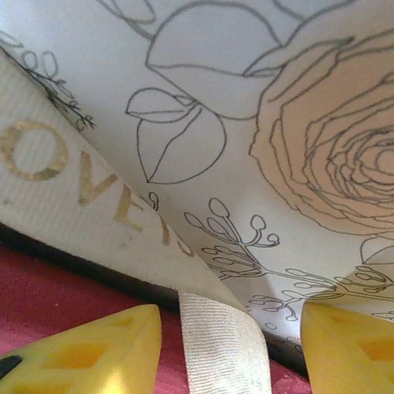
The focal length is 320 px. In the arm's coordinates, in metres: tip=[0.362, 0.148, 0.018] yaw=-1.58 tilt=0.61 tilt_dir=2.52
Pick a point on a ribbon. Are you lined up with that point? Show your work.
Ribbon: pixel (62, 181)
Spot straight below the gripper: (232, 318)
Gap right in the picture ≈ -0.029 m
Gap up in the picture ≈ 0.055 m
Picture right, in the arm's axes = (cos(yaw), sin(yaw)) = (cos(-1.58), sin(-1.58)) = (-0.009, -1.000)
Picture up, in the arm's axes = (-sin(yaw), cos(yaw)) = (1.000, -0.009)
Move = gap right × picture right + gap up × picture up = -0.029 × (-0.009, -1.000) + 0.055 × (1.000, -0.009) = (0.055, 0.029) m
Target = tip + move = (0.362, 0.148) + (0.055, 0.029) = (0.417, 0.177) m
Length of the move = √(0.055² + 0.029²) = 0.062 m
Lined up (within 0.02 m)? 0.062 ≥ 0.02, so no
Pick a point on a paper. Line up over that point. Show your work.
Paper: pixel (201, 177)
Spot straight below the gripper: (232, 318)
Gap right in the picture ≈ -0.009 m
Gap up in the picture ≈ 0.051 m
Picture right, in the arm's axes = (cos(yaw), sin(yaw)) = (cos(-1.58), sin(-1.58)) = (-0.009, -1.000)
Picture up, in the arm's axes = (-sin(yaw), cos(yaw)) = (1.000, -0.009)
Move = gap right × picture right + gap up × picture up = -0.009 × (-0.009, -1.000) + 0.051 × (1.000, -0.009) = (0.051, 0.009) m
Target = tip + move = (0.362, 0.148) + (0.051, 0.009) = (0.413, 0.157) m
Length of the move = √(0.051² + 0.009²) = 0.052 m
Lined up before the move (within 0.02 m)? 0.052 ≥ 0.02, so no
